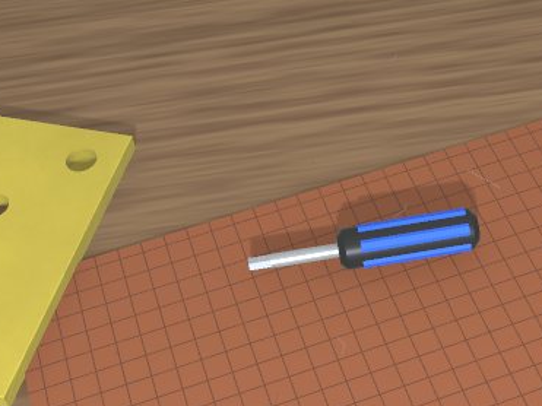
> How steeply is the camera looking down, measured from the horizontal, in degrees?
51
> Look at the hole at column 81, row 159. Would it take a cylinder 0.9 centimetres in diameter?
yes
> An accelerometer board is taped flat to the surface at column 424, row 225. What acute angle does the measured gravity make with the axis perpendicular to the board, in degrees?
7
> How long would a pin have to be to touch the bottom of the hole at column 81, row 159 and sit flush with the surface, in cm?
0.8
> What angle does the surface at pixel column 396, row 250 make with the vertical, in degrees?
23
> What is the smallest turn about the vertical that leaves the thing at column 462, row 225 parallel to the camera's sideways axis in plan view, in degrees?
6
